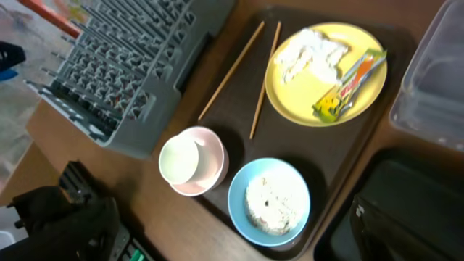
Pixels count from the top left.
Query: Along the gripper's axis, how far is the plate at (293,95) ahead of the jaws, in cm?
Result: Roughly 32.6 cm.
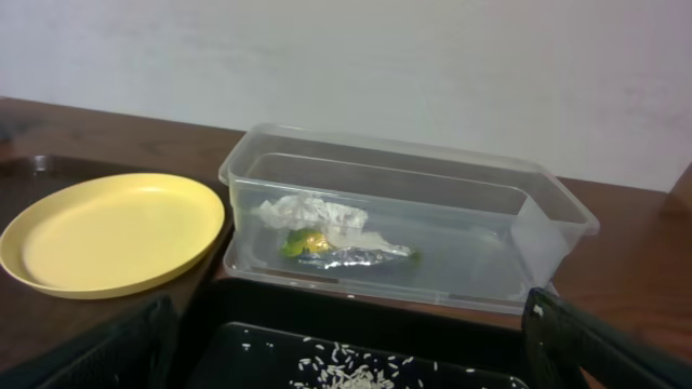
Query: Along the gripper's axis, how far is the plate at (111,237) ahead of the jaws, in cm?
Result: Roughly 22.0 cm.
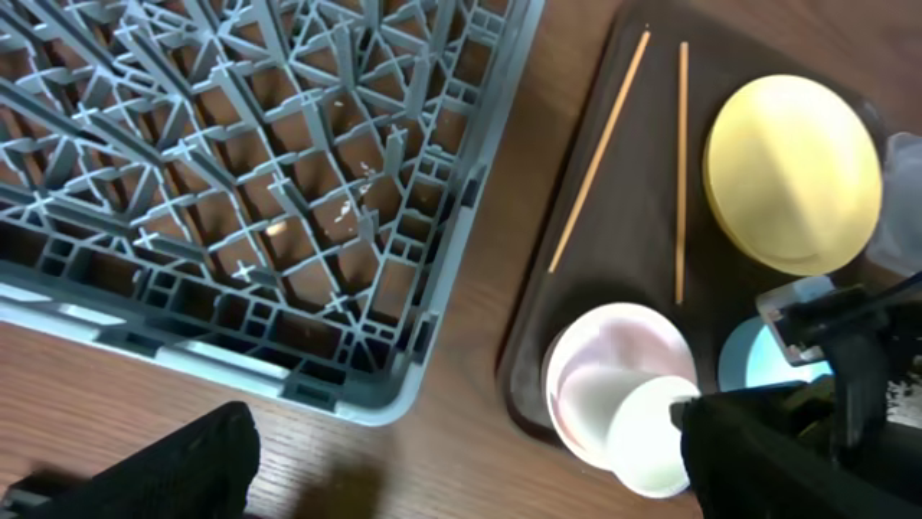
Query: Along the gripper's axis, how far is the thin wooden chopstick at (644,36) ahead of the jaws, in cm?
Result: Roughly 39.7 cm.
